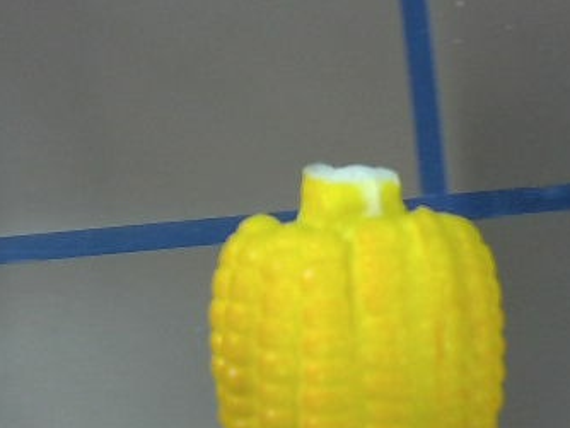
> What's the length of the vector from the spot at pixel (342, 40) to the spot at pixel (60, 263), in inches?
about 5.3 inches
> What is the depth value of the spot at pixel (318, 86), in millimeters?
about 295 millimeters
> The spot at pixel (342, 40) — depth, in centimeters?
about 29.5 centimeters
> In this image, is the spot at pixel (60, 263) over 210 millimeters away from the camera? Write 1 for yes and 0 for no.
1
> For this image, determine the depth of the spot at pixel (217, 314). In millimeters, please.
about 131 millimeters
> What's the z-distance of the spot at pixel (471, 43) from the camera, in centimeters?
about 29.4 centimeters
